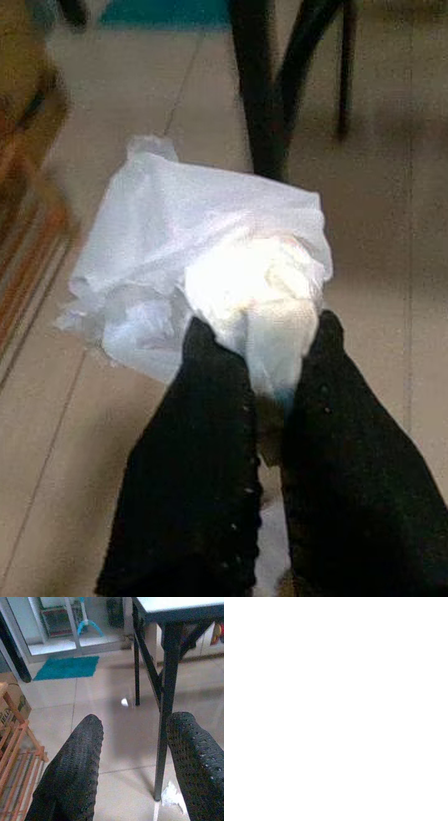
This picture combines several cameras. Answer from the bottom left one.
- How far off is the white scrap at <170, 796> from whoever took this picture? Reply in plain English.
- Measured from the camera, the white scrap at <170, 796> is 73.6 centimetres away.
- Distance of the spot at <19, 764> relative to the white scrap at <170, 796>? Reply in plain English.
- From the white scrap at <170, 796> to the spot at <19, 764> it is 69.3 centimetres.
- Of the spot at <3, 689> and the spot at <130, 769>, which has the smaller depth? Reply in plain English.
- Of the spot at <3, 689> and the spot at <130, 769>, the camera is closer to the spot at <3, 689>.
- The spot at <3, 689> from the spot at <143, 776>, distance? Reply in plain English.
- The vector from the spot at <3, 689> to the spot at <143, 776> has a length of 63.6 centimetres.
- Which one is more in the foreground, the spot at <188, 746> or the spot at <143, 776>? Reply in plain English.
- Of the spot at <188, 746> and the spot at <143, 776>, the one in front from the camera's view is the spot at <188, 746>.
